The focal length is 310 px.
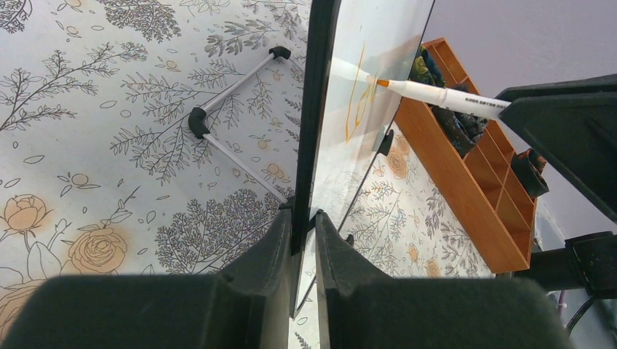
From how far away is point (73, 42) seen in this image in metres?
0.210

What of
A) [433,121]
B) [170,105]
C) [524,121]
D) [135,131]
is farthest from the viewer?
[433,121]

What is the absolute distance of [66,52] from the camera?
0.672 ft

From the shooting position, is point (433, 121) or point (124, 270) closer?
point (124, 270)

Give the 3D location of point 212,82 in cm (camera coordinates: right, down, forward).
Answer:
(-8.5, -8.3, 27.0)

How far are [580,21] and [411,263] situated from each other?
0.590m

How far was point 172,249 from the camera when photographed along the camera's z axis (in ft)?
0.654

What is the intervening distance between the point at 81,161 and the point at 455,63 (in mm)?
620

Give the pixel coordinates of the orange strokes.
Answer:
(354, 109)

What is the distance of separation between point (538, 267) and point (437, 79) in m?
0.336

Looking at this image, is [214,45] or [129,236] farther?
[214,45]

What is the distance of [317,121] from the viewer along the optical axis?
0.093m

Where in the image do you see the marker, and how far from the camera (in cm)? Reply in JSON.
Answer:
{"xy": [444, 97], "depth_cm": 16.0}

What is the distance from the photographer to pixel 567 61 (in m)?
0.607

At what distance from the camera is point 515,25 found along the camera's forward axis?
62.0 centimetres

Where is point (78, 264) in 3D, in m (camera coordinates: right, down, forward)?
(-0.125, 0.047, 0.167)

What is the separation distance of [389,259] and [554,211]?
669 millimetres

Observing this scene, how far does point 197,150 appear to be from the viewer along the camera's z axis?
0.237 meters

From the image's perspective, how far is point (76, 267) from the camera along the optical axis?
16.6 cm
